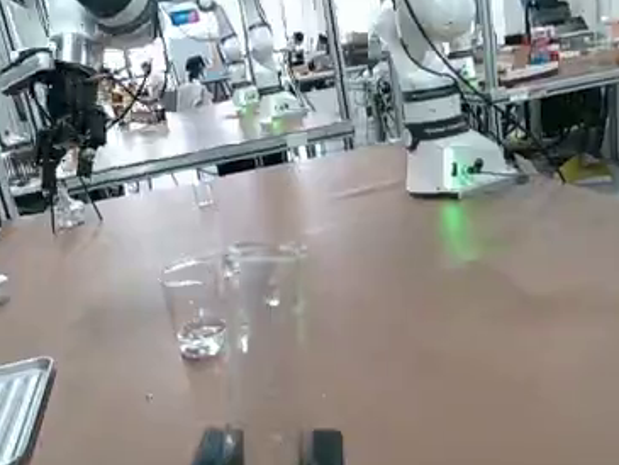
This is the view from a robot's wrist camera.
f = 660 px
Which is nearest the camera out of the spot at (306, 284) and the spot at (440, 72)?

The spot at (306, 284)

What's the z-distance of the spot at (602, 367) from the camera?

About 61.2 cm

What is the distance between the spot at (418, 231) and the spot at (443, 184), measured point to point?

About 21.6 cm

Which one's further back, the spot at (418, 231) or the spot at (443, 184)?

The spot at (443, 184)

Which of the spot at (507, 160) and the spot at (433, 221) is the camera farther from?

The spot at (507, 160)

